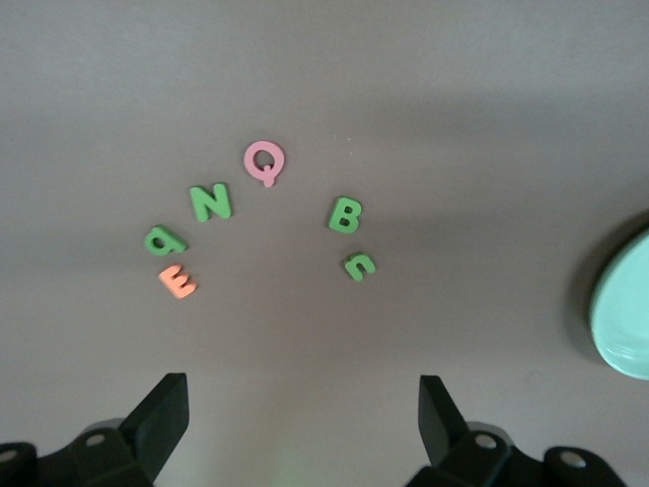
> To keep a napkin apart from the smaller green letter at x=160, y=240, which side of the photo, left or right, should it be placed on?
Right.
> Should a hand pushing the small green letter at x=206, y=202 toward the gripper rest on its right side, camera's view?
No.
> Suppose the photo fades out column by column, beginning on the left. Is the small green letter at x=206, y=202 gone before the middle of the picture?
Yes.
